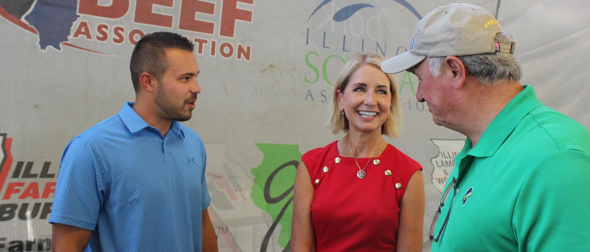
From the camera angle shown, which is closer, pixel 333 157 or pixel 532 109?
pixel 532 109

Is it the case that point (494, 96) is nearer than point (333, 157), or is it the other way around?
point (494, 96)

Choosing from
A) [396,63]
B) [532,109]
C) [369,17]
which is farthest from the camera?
[369,17]

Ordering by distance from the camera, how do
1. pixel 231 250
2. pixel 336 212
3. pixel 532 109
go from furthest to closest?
pixel 231 250 → pixel 336 212 → pixel 532 109

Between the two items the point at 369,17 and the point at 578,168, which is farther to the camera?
the point at 369,17

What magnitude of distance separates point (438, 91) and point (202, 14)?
1312 millimetres

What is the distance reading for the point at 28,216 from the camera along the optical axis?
5.45 feet

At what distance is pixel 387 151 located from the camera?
1663 millimetres

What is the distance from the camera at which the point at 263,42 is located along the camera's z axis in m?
2.18

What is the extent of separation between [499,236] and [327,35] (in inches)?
69.1

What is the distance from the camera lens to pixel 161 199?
1.39 metres

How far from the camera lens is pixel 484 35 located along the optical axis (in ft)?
3.18

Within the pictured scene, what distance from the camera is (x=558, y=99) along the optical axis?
3.27 metres

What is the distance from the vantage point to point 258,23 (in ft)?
7.11

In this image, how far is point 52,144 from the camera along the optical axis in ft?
5.64

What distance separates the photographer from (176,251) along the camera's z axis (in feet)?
4.69

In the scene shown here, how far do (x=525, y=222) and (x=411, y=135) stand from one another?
2.00 meters

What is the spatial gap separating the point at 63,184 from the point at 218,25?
1048 mm

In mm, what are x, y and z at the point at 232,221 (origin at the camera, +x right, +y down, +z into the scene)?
(-296, 454, 2098)

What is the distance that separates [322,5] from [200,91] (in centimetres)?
88

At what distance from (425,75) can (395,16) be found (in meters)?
1.68

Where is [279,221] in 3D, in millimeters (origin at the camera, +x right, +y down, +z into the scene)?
(-79, 477, 2221)

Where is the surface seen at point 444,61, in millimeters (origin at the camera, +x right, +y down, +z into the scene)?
(339, -147, 1004)
